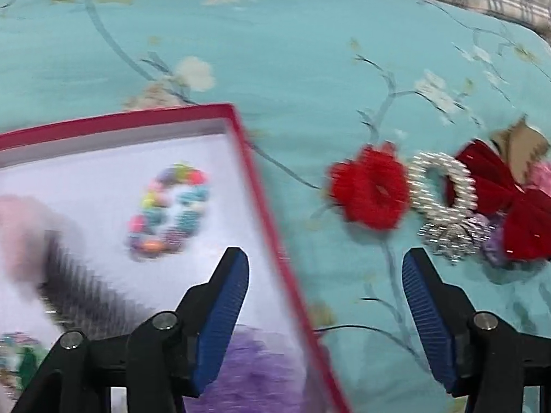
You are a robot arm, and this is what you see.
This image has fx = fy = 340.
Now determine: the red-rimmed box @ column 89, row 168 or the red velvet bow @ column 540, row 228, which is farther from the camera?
The red velvet bow.
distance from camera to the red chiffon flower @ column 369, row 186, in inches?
Approximately 9.1 in.
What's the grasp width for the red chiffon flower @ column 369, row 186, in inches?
Approximately 2.1 in.
